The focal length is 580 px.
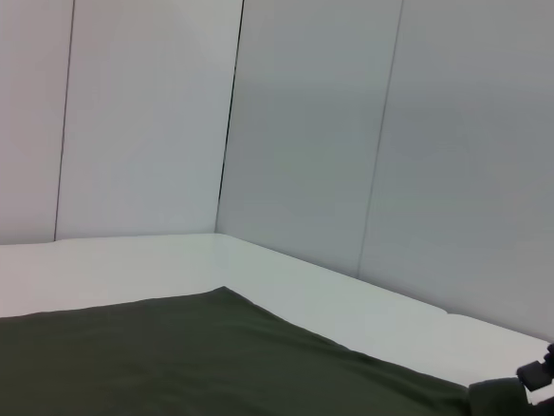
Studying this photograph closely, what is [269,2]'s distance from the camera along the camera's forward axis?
1.189 meters

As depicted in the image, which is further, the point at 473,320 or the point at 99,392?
the point at 473,320

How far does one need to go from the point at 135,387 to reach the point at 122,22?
724 millimetres

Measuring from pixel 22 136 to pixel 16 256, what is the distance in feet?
0.656

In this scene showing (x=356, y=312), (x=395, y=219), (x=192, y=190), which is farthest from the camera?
(x=192, y=190)

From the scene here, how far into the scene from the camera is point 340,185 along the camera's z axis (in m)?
1.087

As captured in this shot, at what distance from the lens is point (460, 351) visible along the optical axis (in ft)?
2.464

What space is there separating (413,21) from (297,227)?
1.425ft

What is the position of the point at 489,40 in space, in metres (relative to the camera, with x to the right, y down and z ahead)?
(0.326, -0.258, 0.906)

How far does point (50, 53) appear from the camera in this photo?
950 millimetres

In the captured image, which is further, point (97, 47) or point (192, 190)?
point (192, 190)

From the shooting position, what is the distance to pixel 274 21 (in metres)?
1.180

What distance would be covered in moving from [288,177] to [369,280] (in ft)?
0.871

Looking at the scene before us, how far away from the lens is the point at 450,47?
0.946 meters

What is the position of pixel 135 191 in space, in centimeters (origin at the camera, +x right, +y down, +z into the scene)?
(-27.5, -3.2, 111.7)

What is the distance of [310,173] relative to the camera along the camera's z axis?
1.129m

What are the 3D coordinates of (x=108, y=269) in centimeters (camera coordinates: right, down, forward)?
(-25.9, 9.4, 88.7)

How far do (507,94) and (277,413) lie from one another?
622 millimetres

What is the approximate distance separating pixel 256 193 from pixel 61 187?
394 millimetres

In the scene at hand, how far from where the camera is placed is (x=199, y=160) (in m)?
1.220

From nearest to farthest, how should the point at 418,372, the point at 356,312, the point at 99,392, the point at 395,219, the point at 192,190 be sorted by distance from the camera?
1. the point at 99,392
2. the point at 418,372
3. the point at 356,312
4. the point at 395,219
5. the point at 192,190

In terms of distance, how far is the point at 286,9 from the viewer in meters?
1.163

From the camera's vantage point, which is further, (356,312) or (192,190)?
(192,190)
